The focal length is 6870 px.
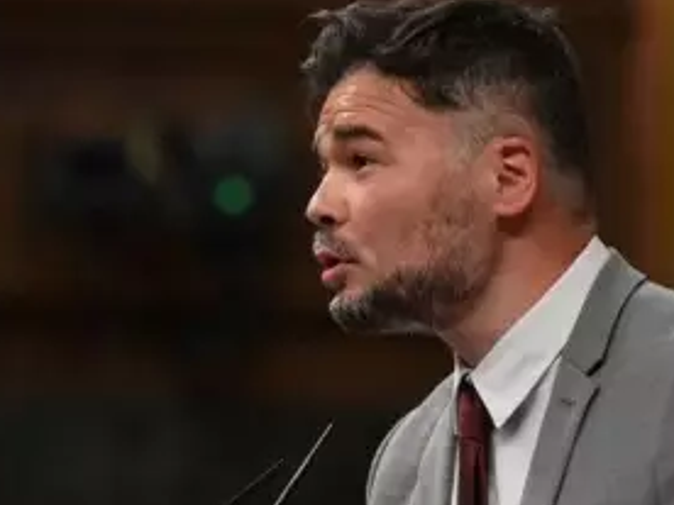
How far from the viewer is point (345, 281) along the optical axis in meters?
4.51

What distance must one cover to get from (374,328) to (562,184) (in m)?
0.16

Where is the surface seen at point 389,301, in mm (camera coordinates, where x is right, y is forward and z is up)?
(34, 4469, -32)

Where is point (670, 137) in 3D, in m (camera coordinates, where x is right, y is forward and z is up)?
(0.67, 13.88, 0.23)

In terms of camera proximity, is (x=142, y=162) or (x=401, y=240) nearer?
(x=401, y=240)

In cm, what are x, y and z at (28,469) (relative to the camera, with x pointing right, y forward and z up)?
(-51, 1133, -36)

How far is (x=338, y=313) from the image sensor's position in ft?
14.9

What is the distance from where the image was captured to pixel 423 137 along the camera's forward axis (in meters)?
4.45

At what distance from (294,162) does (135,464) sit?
0.61 m

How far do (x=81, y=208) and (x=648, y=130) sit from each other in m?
2.68

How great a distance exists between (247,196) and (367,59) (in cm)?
688

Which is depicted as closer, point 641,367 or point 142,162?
point 641,367

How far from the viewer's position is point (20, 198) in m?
11.5

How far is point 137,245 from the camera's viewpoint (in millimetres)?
11491

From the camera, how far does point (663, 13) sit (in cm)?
1384

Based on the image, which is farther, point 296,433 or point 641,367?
point 296,433

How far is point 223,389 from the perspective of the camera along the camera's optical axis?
11.4m

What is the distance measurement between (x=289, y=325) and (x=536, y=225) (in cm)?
700

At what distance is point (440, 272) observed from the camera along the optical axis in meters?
4.46

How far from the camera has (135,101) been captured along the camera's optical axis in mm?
11625

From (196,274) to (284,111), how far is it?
328 mm
